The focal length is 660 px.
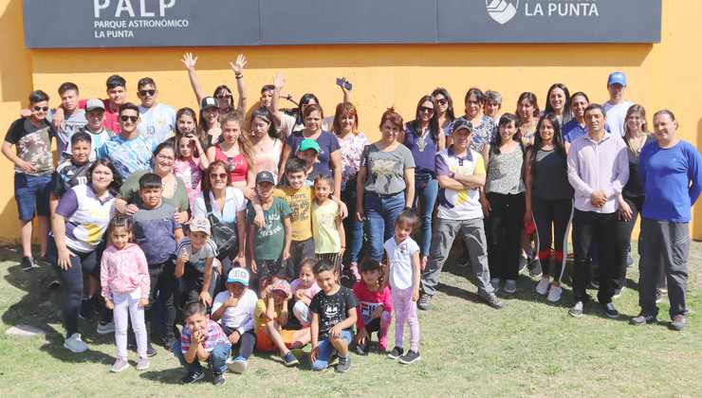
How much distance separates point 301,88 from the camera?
8258mm

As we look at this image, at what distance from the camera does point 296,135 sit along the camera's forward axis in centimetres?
686

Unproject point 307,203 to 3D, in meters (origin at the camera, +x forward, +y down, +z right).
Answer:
(6.39, 0.04, -0.42)

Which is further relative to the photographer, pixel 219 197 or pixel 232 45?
pixel 232 45

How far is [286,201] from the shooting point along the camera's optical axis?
633cm

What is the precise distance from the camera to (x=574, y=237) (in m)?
6.69

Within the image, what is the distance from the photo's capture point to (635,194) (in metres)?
6.77

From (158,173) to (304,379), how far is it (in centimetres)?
234

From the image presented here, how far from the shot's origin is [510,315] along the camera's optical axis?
6.63 meters

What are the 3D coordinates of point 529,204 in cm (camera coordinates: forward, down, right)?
(699, 6, 189)

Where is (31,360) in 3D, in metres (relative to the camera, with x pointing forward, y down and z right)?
(5.86, 1.43, -2.82)

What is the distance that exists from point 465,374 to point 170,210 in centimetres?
297

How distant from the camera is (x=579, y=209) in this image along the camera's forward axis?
6605 millimetres

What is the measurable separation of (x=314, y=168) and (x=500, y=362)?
2.59 meters

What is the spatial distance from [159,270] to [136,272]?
34 centimetres

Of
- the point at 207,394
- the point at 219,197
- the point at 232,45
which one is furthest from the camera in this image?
the point at 232,45

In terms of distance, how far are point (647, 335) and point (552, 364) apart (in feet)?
3.84

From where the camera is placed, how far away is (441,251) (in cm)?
675

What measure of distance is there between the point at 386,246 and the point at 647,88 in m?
4.67

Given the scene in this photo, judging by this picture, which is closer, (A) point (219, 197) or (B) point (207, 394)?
(B) point (207, 394)

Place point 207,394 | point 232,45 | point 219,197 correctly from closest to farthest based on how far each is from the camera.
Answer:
point 207,394
point 219,197
point 232,45

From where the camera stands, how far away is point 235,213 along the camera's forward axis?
622 cm

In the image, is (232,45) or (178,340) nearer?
(178,340)
